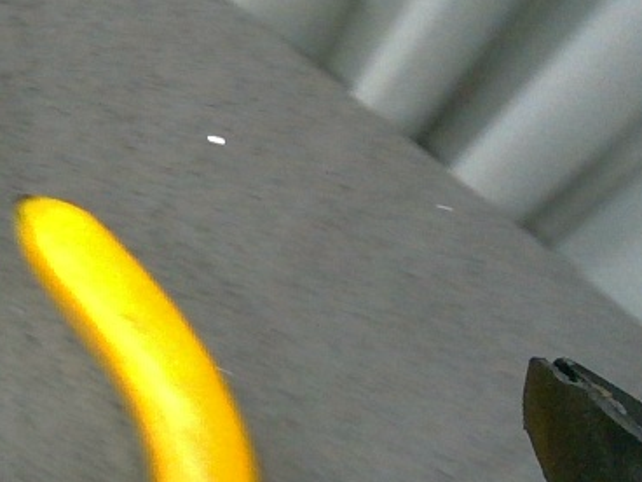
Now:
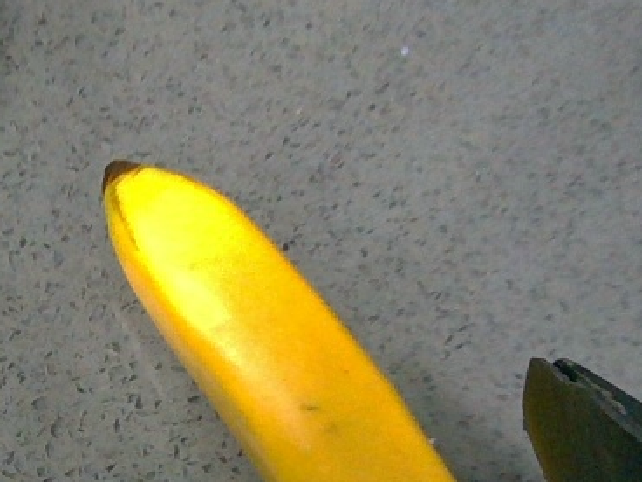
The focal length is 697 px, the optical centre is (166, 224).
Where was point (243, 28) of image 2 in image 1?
[110, 123]
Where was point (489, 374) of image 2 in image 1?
[260, 330]
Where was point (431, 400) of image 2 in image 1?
[222, 344]
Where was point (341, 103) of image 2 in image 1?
[170, 170]
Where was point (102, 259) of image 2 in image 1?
[12, 256]
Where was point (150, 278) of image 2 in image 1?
[40, 254]
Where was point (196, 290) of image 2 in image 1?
[66, 258]
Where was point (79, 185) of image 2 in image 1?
out of view
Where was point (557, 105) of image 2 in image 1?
[315, 174]
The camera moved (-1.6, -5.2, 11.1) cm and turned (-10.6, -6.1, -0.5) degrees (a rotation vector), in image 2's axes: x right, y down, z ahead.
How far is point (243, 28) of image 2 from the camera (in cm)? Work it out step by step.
Match in image 1: (110, 123)
Lens distortion: small
Without the rotation = (110, 123) rotated by (10.6, 6.1, 0.5) degrees = (185, -14)
Disparity in x = 185 - 243 = -58 px
Pixels from centre = 185 - 166 = 19 px
Depth = (focal length * move right - pixels from centre * move ahead) / disparity = (697 * (-1.6) - 19 * 11.1) / (-58) = (-1115.2 - 210.9) / (-58) = -1326.1 / (-58) = 22.9 cm
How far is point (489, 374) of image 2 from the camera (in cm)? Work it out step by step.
Match in image 1: (260, 330)
Lens distortion: small
Without the rotation = (260, 330) rotated by (10.6, 6.1, 0.5) degrees = (335, 202)
Disparity in y = 202 - 374 = -172 px
Pixels from centre = 202 - 224 = -22 px
Depth = (focal length * move down - pixels from centre * move ahead) / disparity = (697 * (-5.2) - (-22) * 11.1) / (-172) = (-3624.4 - (-244.2)) / (-172) = -3380.2 / (-172) = 19.7 cm
